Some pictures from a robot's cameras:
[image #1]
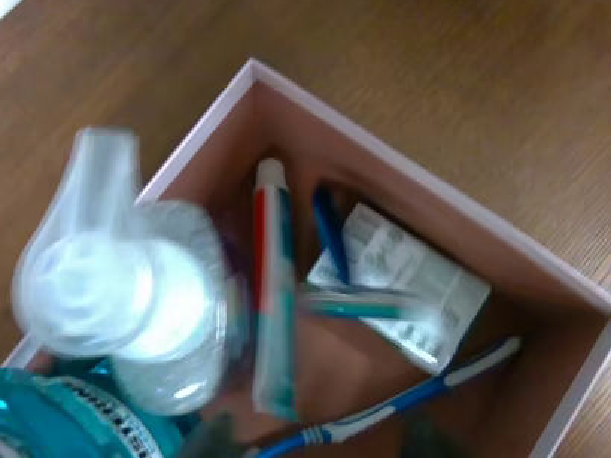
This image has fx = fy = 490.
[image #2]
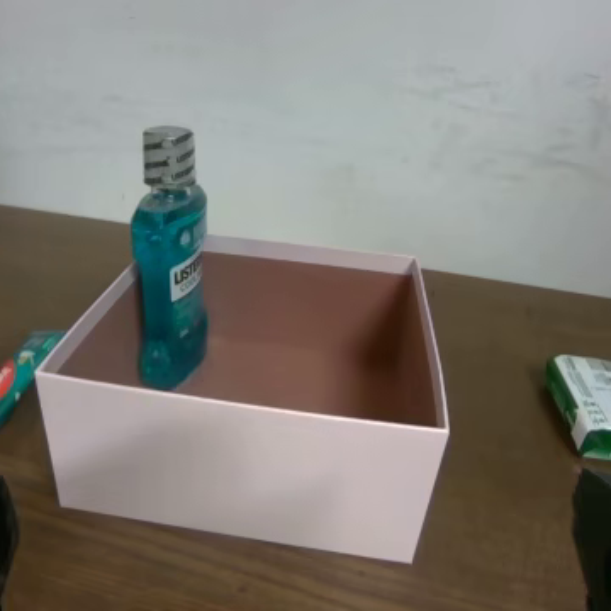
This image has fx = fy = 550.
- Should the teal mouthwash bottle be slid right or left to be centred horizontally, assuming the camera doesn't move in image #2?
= right
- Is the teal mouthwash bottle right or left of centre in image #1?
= left
